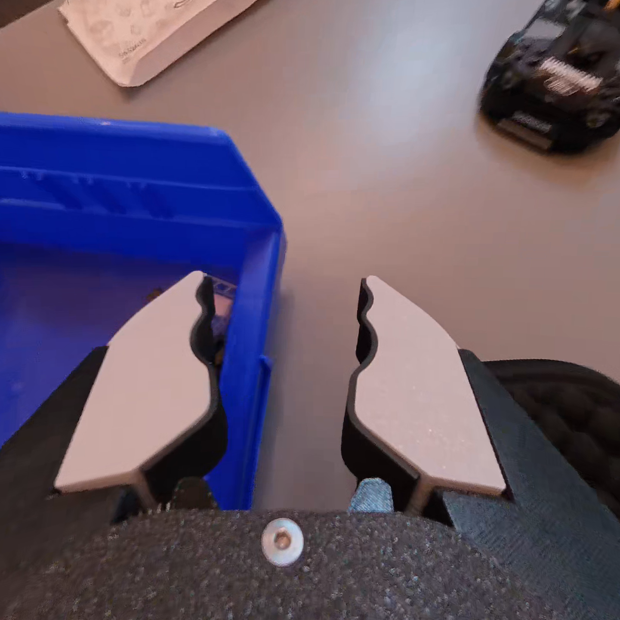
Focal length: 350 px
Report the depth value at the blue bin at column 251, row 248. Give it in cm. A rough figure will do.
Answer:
16 centimeters
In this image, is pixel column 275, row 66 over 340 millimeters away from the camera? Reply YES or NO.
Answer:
NO
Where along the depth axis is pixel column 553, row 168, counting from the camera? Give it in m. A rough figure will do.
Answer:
0.21 meters
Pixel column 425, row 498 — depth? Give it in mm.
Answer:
64 millimeters
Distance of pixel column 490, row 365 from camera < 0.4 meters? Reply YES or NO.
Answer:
YES
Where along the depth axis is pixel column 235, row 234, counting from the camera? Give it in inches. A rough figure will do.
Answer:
7 inches
